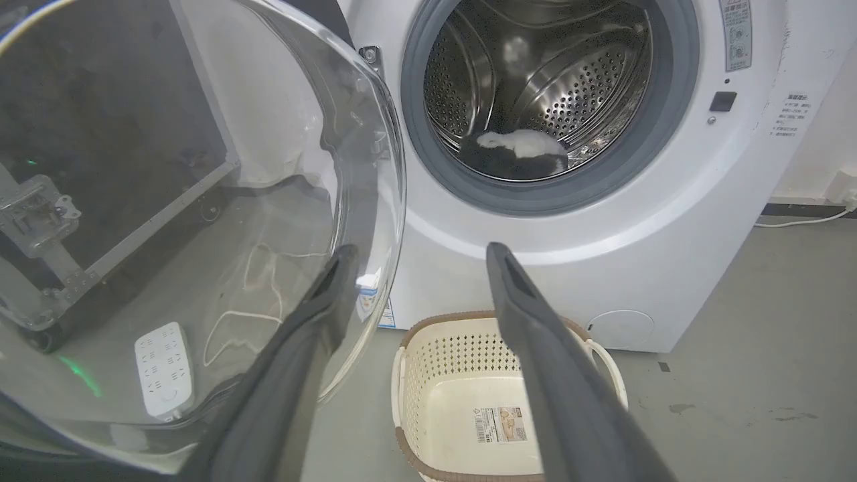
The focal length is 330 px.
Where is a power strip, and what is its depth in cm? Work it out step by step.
Position in the image: (165, 368)
Endpoints: (139, 375), (189, 366)
Span in the image = √((189 - 139)² + (375 - 366)²) = 51 px
Real span ≈ 10.4 cm
Depth = focal length · real span / span in the image = 330 · 10.4 / 51 = 67.3 cm
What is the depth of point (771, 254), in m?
0.81
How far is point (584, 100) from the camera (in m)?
0.65
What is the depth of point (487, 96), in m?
0.76
